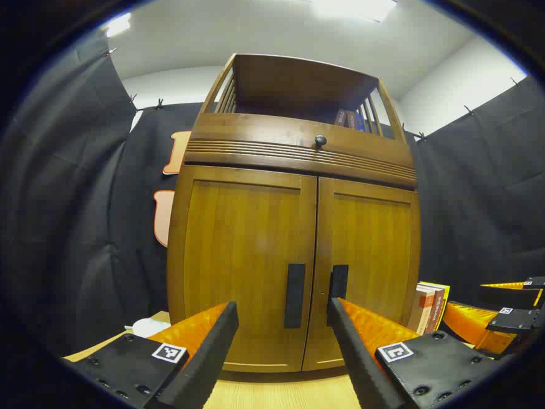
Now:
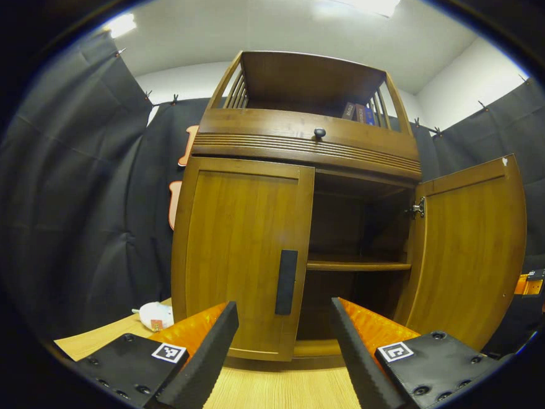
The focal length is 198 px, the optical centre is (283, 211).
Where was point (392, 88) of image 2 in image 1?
[385, 94]
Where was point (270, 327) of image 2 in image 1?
[279, 340]
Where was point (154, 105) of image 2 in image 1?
[138, 109]
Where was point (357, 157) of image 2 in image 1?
[356, 166]
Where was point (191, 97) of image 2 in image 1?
[176, 102]
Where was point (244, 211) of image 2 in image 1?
[244, 223]
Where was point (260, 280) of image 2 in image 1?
[265, 295]
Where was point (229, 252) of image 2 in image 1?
[230, 267]
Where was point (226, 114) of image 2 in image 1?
[221, 120]
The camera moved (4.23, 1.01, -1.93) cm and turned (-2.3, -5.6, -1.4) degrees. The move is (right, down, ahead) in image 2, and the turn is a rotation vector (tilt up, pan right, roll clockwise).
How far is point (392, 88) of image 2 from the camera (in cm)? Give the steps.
In image 1: (385, 94)
Lens distortion: too large to triangulate
Depth by eye: about 50.0 cm
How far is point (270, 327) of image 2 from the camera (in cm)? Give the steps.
In image 1: (279, 340)
Lens distortion: too large to triangulate
Depth by eye: about 36.8 cm
